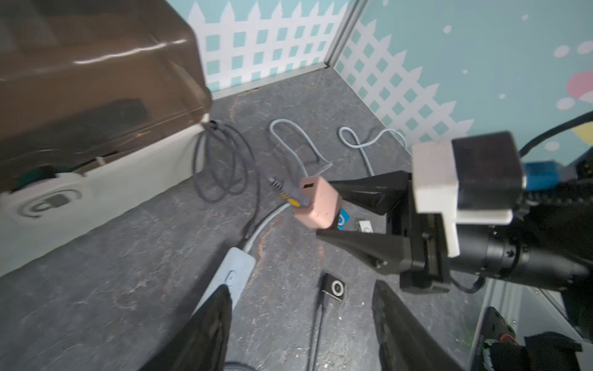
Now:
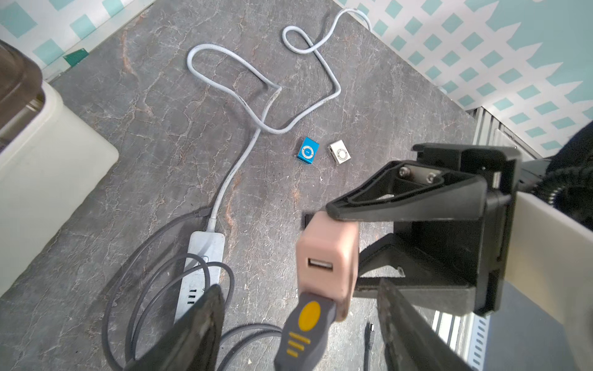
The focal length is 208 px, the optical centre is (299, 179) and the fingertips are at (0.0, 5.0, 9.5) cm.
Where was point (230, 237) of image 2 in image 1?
[256, 267]
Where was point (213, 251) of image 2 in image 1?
[242, 269]
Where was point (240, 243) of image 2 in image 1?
[262, 276]
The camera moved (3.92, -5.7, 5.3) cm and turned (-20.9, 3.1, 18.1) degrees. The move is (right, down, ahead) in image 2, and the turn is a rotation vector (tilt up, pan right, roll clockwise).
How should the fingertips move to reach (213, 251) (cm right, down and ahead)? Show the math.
Same point in image 1: (242, 269)
Lens distortion: small
With the camera's turn undone = (242, 269) rotated by (20.9, -3.1, -18.1) degrees = (253, 203)
Shift in y = 203 − 251 = -48 px
Pixels from centre = 203 − 179 = 24 px
Depth = (focal length × move down − pixels from centre × move ahead) ÷ shift = (208 × (-5.7) − 24 × 5.3) ÷ (-48) = (-1185.6 − 127.2) ÷ (-48) = -1312.8 ÷ (-48) = 27.3 cm
Right of the camera ≈ -11.4 cm
Down from the camera ≈ 8.8 cm
Offset = (right, down, depth) − fingertips = (-11.4, 8.8, 27.3) − (0.0, 5.0, 9.5) = (-11.4, 3.8, 17.8) cm
Between the fingers? no
